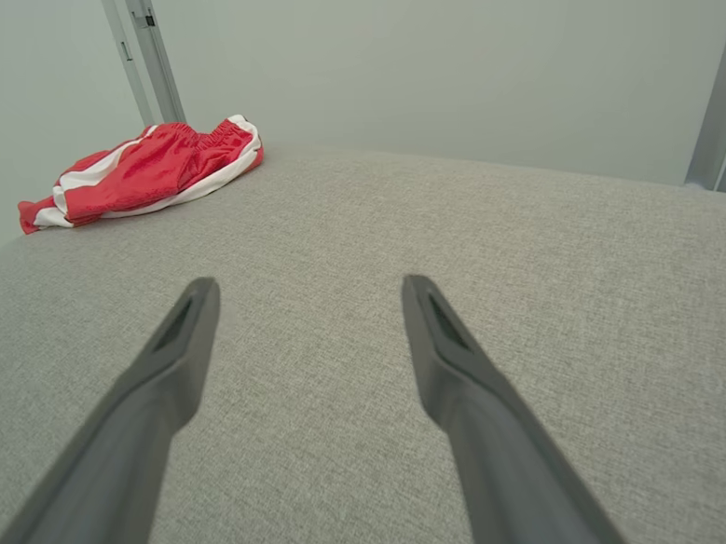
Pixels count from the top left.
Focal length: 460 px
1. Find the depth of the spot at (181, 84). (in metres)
~0.979 metres
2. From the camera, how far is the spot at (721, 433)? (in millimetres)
~207 millimetres
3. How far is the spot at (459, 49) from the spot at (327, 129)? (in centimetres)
~28.3 centimetres
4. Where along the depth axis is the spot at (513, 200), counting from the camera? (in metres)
~0.379 metres
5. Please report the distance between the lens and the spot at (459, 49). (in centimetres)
~68.6 centimetres
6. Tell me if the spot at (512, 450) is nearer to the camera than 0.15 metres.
Yes
